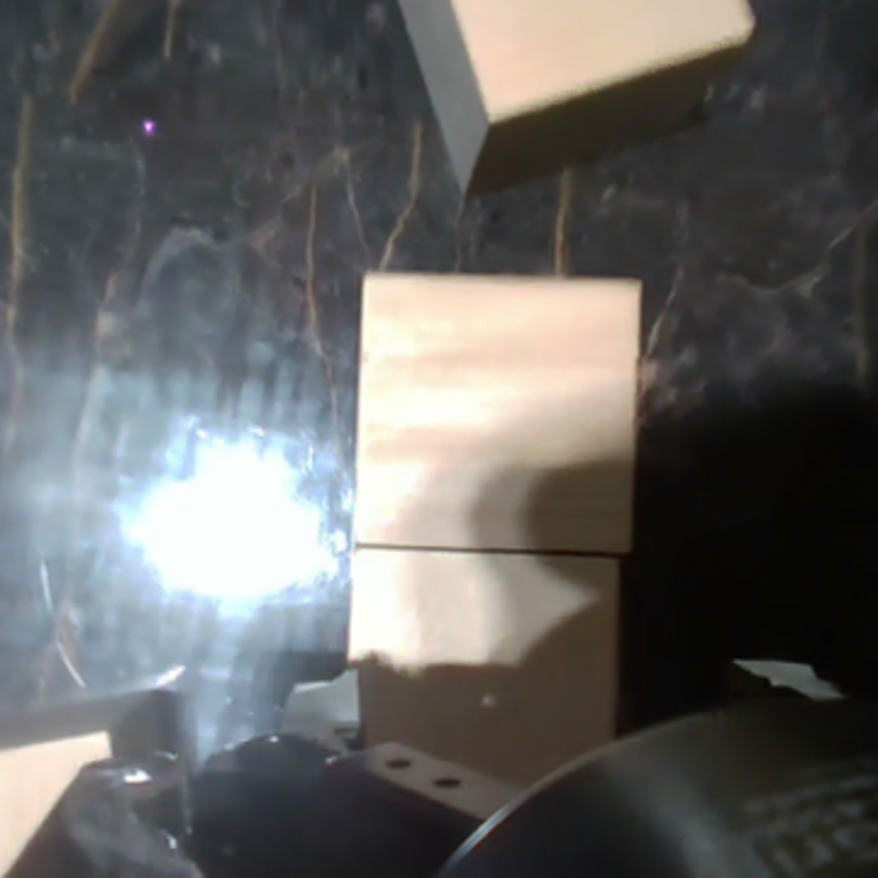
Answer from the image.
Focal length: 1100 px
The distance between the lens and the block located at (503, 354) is 24.0 centimeters.
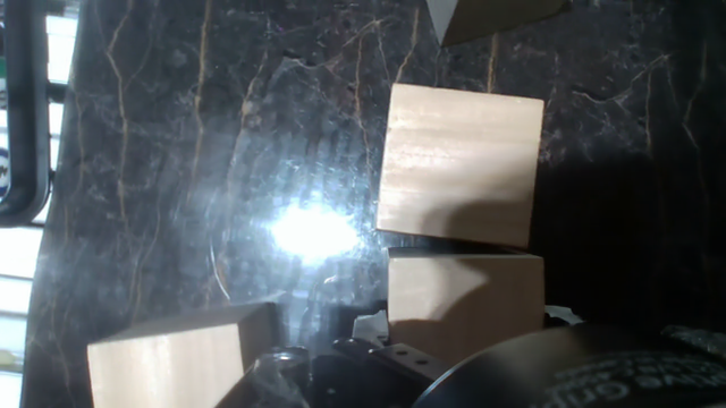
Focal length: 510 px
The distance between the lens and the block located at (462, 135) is 20.3 centimeters.
